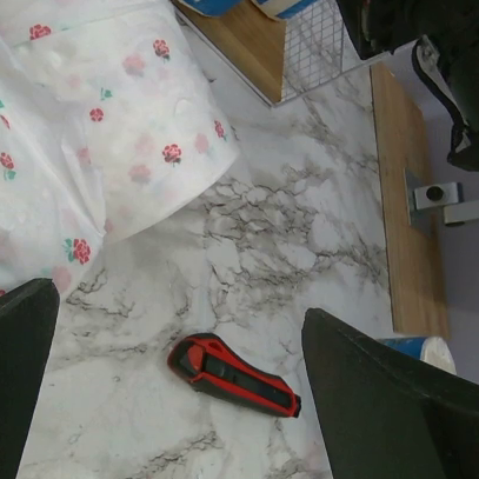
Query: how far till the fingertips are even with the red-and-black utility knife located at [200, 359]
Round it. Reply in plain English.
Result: The red-and-black utility knife lies ahead of the gripper tips, along the gripper axis, by 7 centimeters.
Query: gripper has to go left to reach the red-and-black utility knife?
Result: no
